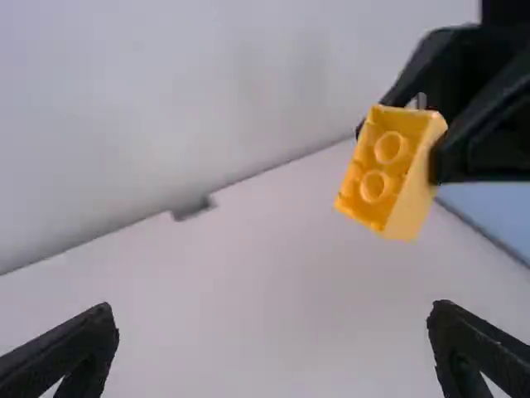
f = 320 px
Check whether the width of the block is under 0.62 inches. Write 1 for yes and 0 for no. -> 0
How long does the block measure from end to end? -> My estimate is 1.8 inches.
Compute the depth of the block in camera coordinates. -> It's about 4.6 inches away.
